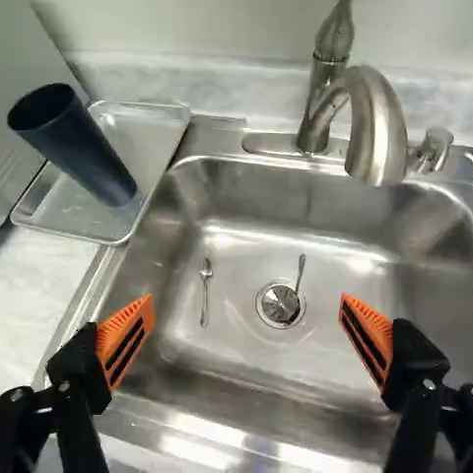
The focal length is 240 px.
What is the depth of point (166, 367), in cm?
46.3
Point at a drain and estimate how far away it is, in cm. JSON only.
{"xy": [280, 305], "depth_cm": 55.0}
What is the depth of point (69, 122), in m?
0.283
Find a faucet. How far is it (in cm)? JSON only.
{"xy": [378, 158], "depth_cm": 19.5}
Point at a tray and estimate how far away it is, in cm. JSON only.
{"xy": [144, 132], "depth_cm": 50.5}
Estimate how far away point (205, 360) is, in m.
0.508
